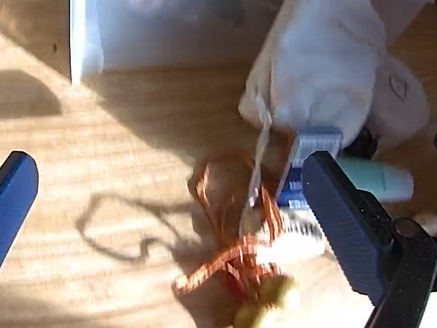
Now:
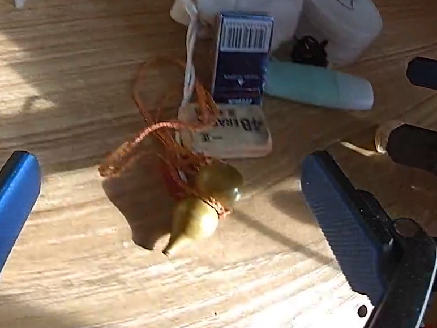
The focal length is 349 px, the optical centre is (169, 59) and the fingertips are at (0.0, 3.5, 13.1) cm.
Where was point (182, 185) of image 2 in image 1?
[247, 293]
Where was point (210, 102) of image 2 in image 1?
[275, 211]
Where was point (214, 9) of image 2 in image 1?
[289, 120]
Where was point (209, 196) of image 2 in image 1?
[270, 302]
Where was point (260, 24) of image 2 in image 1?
[331, 138]
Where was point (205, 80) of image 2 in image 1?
[271, 185]
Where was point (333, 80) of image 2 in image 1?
[380, 174]
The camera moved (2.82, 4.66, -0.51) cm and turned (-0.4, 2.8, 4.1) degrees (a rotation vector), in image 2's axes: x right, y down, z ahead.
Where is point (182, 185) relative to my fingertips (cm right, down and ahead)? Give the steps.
In image 1: (247, 293)
Lens distortion: too large to triangulate
Estimated depth ~ 12.9 cm
Right of the camera ~ 0.5 cm
Down from the camera ~ 4.9 cm
Offset = (right, down, depth) - fingertips = (0.5, 4.9, 12.9) - (0.0, 3.5, 13.1) = (0.5, 1.4, -0.2) cm
Between the fingers? maybe
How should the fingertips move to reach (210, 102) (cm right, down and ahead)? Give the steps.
In image 1: (275, 211)
Lens distortion: too large to triangulate
Estimated depth ~ 15.5 cm
Right of the camera = (x - centre x) * depth / focal length = (210 - 169) * 15.5 / 349 = 1.8 cm
Down from the camera = (y - centre y) * depth / focal length = (102 - 59) * 15.5 / 349 = 1.9 cm
Offset = (right, down, depth) - fingertips = (1.8, 1.9, 15.5) - (0.0, 3.5, 13.1) = (1.8, -1.6, 2.4) cm
Between the fingers? no
